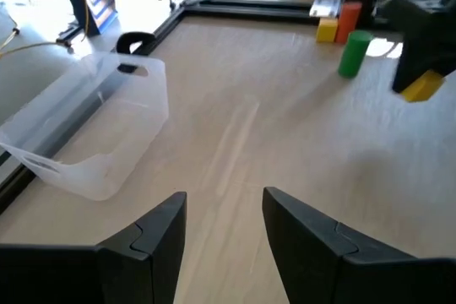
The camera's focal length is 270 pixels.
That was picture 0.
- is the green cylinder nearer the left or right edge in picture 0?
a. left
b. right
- b
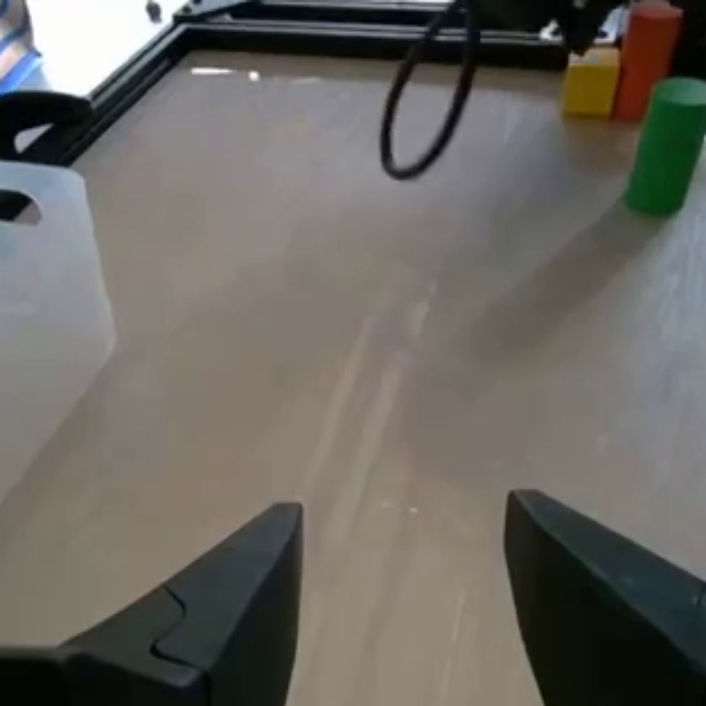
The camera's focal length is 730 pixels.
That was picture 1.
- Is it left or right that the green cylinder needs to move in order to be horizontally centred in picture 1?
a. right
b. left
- b
